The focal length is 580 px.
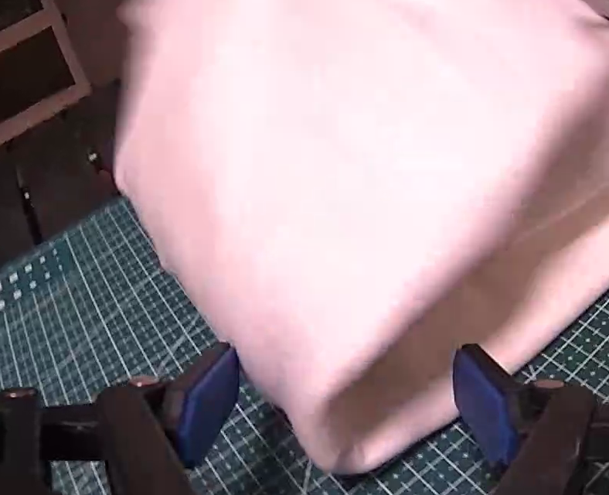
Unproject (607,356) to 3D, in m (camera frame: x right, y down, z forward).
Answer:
(0.113, 0.042, 0.192)

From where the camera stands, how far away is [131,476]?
0.074 metres

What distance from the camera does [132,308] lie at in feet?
0.904

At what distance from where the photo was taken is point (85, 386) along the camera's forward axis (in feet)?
0.793

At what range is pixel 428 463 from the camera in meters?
0.184

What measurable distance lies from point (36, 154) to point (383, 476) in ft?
1.315

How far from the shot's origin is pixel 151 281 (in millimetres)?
287

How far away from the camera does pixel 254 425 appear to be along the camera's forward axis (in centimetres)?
21.2

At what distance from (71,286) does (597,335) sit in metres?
0.260

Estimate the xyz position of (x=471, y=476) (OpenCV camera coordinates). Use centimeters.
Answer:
(5.4, 7.7, 17.6)

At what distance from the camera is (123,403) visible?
3.75 inches

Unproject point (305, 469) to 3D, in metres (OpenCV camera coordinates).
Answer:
(0.000, 0.079, 0.194)

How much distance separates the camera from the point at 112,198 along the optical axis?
36.0 centimetres

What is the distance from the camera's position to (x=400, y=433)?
180 mm

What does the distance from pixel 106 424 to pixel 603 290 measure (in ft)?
0.608
